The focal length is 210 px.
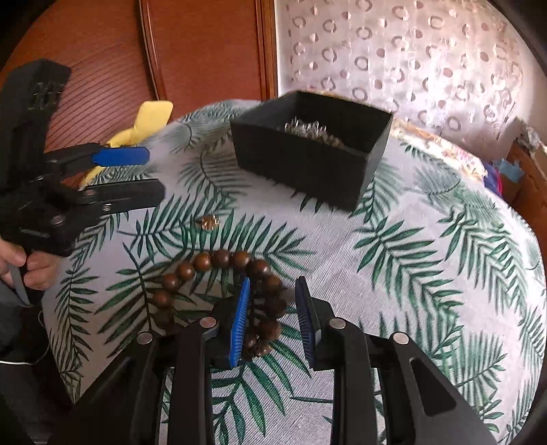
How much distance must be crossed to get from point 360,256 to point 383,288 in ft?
0.094

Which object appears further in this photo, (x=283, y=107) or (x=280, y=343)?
(x=283, y=107)

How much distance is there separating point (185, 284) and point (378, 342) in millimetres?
123

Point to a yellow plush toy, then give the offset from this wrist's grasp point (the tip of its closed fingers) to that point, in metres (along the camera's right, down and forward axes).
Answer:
[147,119], offset (-0.365, -0.360, 0.344)

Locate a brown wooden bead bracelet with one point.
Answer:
[218,294]

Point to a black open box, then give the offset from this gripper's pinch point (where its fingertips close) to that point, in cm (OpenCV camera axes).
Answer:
(307, 150), offset (2.5, -9.6, 1.8)

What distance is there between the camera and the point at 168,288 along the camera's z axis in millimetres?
128

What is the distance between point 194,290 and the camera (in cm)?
13.3

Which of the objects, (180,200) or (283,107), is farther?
(283,107)

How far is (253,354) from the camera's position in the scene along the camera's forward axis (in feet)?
0.338

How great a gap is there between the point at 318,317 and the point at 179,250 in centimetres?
11.9

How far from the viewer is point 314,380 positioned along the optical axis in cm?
9.4

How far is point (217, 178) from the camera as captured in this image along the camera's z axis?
0.207 metres

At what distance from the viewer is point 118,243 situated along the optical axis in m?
0.163

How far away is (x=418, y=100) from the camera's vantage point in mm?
1236

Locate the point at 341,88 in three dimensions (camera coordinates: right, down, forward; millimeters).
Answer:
(665, -1369, 1618)

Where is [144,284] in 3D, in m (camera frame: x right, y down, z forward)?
(-0.098, 0.041, 0.136)

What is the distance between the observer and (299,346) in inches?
4.23

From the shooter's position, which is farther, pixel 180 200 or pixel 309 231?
pixel 180 200

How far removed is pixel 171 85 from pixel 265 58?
2.200 feet
